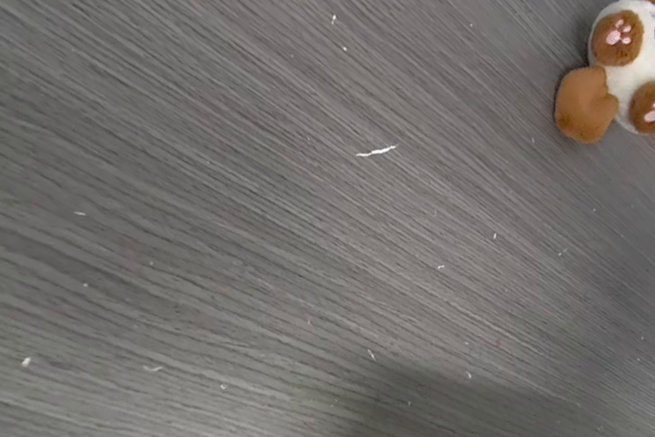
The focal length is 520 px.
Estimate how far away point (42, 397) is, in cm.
16.4
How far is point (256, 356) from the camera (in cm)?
20.3
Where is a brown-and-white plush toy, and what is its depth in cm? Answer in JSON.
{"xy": [639, 86], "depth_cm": 30.7}
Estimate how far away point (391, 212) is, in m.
0.24
